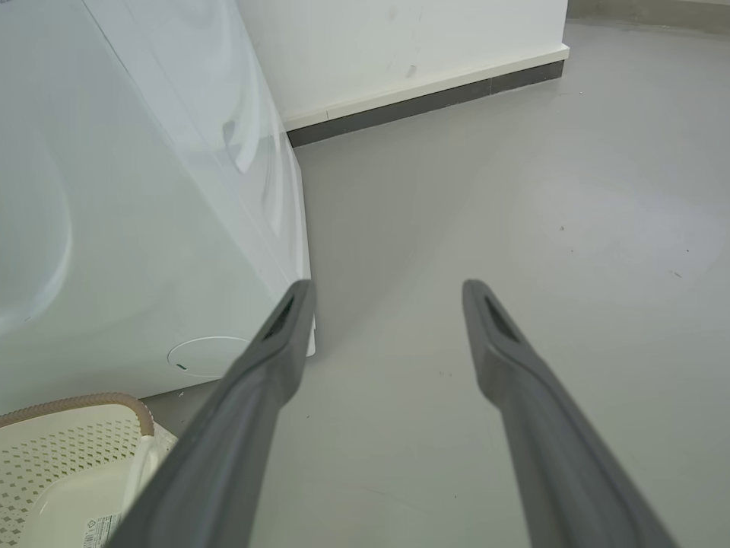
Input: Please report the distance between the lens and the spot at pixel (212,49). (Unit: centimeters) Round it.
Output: 42 centimeters
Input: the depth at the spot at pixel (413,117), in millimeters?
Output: 928 millimeters
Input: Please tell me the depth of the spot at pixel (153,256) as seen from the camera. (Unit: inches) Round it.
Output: 14 inches
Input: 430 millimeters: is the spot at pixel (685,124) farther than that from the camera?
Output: Yes
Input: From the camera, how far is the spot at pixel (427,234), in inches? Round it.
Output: 27 inches
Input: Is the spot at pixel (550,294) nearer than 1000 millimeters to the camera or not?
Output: Yes
